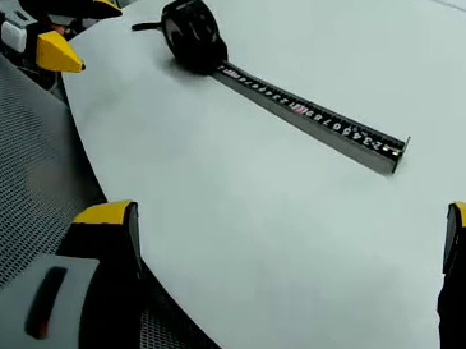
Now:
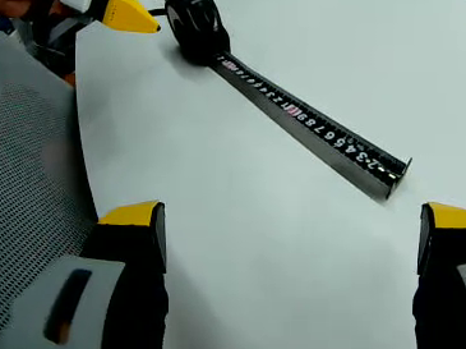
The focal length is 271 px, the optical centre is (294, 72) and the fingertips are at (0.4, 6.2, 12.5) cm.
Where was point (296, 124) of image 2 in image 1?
[305, 120]
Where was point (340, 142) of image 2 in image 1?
[346, 131]
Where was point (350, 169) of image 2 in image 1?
[358, 152]
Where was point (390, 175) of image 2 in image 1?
[393, 153]
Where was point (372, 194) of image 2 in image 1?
[379, 170]
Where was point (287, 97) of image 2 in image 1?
[292, 98]
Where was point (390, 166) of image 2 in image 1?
[392, 145]
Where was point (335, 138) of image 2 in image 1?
[341, 128]
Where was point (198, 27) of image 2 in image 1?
[200, 38]
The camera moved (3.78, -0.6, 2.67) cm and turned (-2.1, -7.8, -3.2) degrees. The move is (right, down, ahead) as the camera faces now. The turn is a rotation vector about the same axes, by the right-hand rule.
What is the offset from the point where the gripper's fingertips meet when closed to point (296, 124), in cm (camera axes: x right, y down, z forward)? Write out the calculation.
Match in image 1: (305, 120)
Lens distortion: small
Without the rotation = (305, 120) rotated by (2.1, 7.8, 3.2) degrees = (340, 112)
Disparity in x = 340 - 296 = 44 px
Pixels from centre = 340 - 294 = 46 px
Depth = (focal length * move right - pixels from centre * move ahead) / disparity = (271 * 3.78 - 46 * 2.67) / 44 = (1024.38 - 122.82) / 44 = 901.56 / 44 = 20.5 cm
Right of the camera = (x - centre x) * depth / focal length = (296 - 294) * 20.5 / 271 = 0.2 cm
Down from the camera = (y - centre y) * depth / focal length = (124 - 72) * 20.5 / 271 = 3.9 cm
From the fingertips = (right, down, depth) - fingertips = (0.2, 3.9, 20.5) - (0.4, 6.2, 12.5) = (-0.2, -2.3, 8.0) cm
Between the fingers? no
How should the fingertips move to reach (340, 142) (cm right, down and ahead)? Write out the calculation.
Match in image 1: (346, 131)
Lens distortion: small
Without the rotation = (346, 131) rotated by (2.1, 7.8, 3.2) degrees = (382, 126)
Disparity in x = 382 - 340 = 42 px
Pixels from centre = 382 - 294 = 88 px
Depth = (focal length * move right - pixels from centre * move ahead) / disparity = (271 * 3.78 - 88 * 2.67) / 42 = (1024.38 - 234.96) / 42 = 789.42 / 42 = 18.8 cm
Right of the camera ~ 3.3 cm
Down from the camera ~ 5.0 cm
From the fingertips = (right, down, depth) - fingertips = (3.3, 5.0, 18.8) - (0.4, 6.2, 12.5) = (2.9, -1.2, 6.3) cm
Between the fingers? no
